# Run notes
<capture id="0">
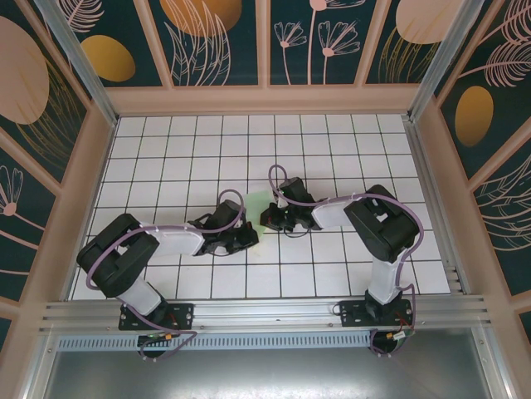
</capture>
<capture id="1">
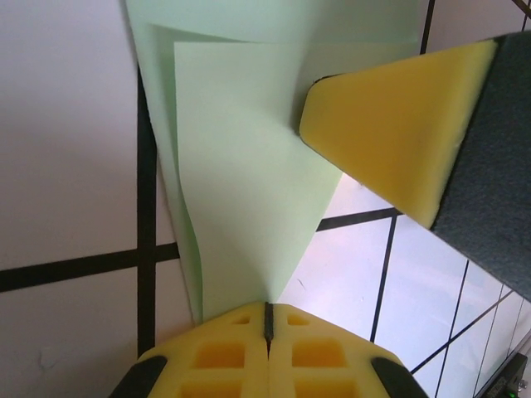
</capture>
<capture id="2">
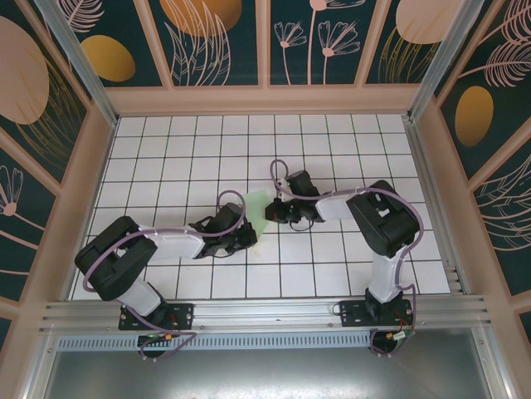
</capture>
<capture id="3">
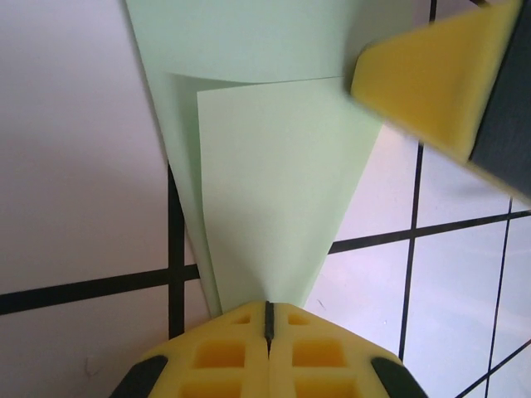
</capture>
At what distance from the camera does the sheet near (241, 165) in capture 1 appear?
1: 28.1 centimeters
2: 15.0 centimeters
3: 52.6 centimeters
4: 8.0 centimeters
4: 8.0 centimeters
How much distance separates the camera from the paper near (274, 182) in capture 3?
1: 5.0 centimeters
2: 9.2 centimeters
2: 9.2 centimeters
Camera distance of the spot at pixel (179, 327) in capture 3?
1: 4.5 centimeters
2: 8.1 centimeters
2: 8.1 centimeters
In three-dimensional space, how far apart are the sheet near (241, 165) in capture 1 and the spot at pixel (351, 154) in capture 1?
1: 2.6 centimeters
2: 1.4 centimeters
1: 2.6 centimeters
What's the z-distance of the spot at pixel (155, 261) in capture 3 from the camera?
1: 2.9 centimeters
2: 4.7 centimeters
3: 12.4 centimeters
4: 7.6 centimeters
4: 7.6 centimeters
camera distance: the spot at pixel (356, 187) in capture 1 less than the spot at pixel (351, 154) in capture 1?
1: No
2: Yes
1: No
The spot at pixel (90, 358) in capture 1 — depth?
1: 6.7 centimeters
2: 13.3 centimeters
1: 6.7 centimeters
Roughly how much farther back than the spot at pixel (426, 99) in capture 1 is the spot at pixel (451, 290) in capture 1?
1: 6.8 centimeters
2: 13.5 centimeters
2: 13.5 centimeters
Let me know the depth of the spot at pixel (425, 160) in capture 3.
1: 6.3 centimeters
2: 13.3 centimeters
2: 13.3 centimeters
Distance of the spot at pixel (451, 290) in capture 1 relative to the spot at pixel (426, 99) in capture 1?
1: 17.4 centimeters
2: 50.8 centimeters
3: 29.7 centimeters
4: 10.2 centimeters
1: 17.4 centimeters
